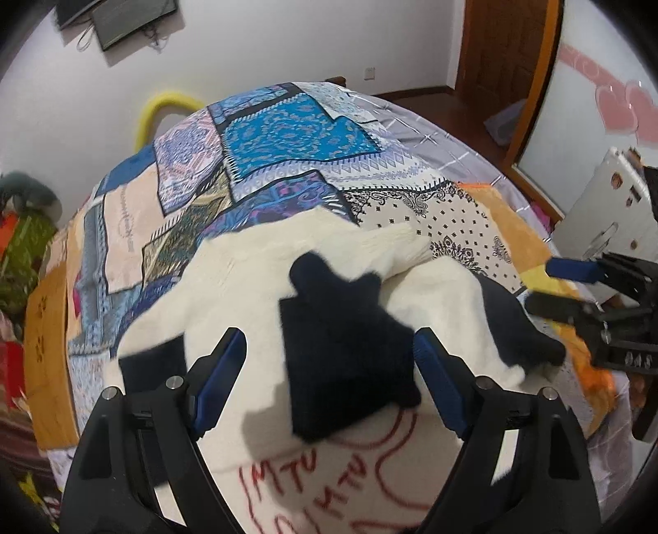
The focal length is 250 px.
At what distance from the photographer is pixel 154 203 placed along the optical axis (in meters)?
0.419

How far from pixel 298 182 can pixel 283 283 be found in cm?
16.8

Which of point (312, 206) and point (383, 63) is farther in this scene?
point (383, 63)

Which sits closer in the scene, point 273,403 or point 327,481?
point 327,481

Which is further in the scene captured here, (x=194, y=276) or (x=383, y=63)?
(x=383, y=63)

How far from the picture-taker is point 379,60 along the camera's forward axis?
4.188 feet

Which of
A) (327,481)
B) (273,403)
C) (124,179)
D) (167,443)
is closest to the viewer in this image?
(167,443)

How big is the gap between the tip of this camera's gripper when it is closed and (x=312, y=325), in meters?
0.067

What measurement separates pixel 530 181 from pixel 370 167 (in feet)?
3.837

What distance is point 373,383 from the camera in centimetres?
16.1

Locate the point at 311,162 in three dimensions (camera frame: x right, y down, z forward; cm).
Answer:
(-2.8, -15.9, 37.0)

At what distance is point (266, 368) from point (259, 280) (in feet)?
0.264

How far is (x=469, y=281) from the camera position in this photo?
191 mm

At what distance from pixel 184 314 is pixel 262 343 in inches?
3.67

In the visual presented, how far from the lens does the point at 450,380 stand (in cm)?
7.4

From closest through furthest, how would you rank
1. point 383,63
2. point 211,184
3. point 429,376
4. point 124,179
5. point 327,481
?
point 429,376 → point 327,481 → point 211,184 → point 124,179 → point 383,63

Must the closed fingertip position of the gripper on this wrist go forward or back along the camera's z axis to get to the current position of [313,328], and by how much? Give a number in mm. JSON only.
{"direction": "forward", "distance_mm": 62}

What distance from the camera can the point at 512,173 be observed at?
3.324ft

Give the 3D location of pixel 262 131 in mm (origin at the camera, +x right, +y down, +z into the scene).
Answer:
(-142, -281, 465)

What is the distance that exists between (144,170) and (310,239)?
52.9cm

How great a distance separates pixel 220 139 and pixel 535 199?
1398 millimetres

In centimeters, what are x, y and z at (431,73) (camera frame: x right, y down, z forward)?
(83.3, -157.4, 150.5)

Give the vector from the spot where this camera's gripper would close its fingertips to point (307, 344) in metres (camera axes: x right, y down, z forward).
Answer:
(-0.017, 0.026, 0.056)

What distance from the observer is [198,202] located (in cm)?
39.7

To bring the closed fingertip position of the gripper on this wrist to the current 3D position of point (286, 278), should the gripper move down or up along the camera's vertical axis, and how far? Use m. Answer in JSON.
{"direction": "up", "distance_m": 0.022}

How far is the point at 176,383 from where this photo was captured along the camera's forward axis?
0.224ft

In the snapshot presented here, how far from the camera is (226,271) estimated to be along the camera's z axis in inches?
9.11
